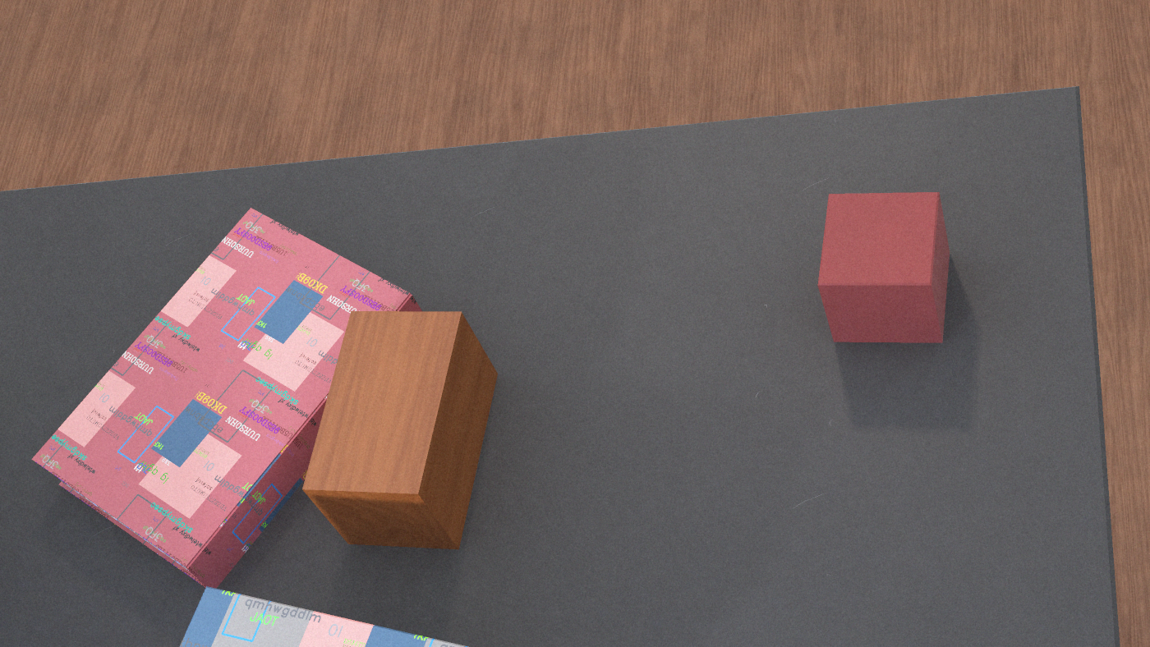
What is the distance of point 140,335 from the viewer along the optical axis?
958 millimetres

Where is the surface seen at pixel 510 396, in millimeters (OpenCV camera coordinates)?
(-32, 37, 911)

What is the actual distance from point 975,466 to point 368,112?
1.38 meters

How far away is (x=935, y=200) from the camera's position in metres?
0.84

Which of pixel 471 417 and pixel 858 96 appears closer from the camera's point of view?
pixel 471 417

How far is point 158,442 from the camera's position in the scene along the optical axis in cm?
91.7

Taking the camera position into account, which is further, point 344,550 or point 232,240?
point 232,240

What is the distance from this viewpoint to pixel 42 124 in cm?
224.2

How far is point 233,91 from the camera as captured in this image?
2.18 metres

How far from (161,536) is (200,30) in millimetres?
1470

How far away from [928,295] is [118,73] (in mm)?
1625

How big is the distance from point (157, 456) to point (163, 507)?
3.0 cm

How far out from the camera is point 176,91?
2.21 meters

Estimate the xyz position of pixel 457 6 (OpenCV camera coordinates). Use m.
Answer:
(-0.138, -0.375, 2.161)

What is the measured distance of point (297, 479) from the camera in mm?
913

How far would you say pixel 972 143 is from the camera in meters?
0.92

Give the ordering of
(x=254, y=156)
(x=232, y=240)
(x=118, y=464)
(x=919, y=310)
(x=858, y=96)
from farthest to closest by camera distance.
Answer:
(x=254, y=156) → (x=858, y=96) → (x=232, y=240) → (x=118, y=464) → (x=919, y=310)
